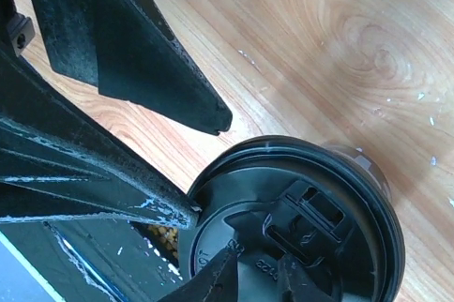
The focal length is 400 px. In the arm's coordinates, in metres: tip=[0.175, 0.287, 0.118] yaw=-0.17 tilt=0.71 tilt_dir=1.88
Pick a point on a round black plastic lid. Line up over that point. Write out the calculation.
Round black plastic lid: at (289, 200)
Going straight down, the gripper lands at: (256, 258)
Error right in the image: about 0.013 m
Error up in the image: about 0.024 m
Image right, in the arm's axes = (cos(yaw), sin(yaw)) = (cos(-0.17), sin(-0.17)) = (0.986, -0.169)
Image up, in the arm's axes = (-sin(yaw), cos(yaw)) = (0.169, 0.986)
Move = error right * image right + error up * image up = 0.013 * (0.986, -0.169) + 0.024 * (0.169, 0.986) = (0.017, 0.021) m
Goal = tip + move = (0.175, 0.287) + (0.017, 0.021) = (0.192, 0.308) m
Length of the move = sqrt(0.017^2 + 0.021^2) = 0.027 m
Lined up to begin with (within 0.02 m)? 0.027 >= 0.02, so no
